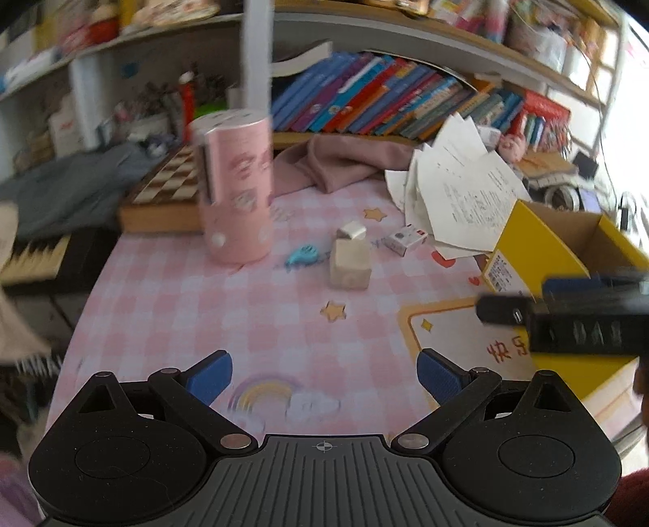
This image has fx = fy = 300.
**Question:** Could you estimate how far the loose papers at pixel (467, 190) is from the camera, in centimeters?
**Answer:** 51.5 cm.

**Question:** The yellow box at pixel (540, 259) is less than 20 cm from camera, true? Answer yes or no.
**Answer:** No.

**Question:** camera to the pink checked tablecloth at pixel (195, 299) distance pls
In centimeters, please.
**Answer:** 30.1 cm.

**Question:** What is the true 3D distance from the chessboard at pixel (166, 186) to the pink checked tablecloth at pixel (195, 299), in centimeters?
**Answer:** 19.8 cm.

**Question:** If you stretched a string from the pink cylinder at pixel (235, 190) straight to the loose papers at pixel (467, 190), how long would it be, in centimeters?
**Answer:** 43.6 cm.

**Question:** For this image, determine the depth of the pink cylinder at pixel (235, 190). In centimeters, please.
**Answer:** 27.7 cm.

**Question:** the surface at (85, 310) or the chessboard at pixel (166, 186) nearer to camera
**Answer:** The surface at (85, 310).

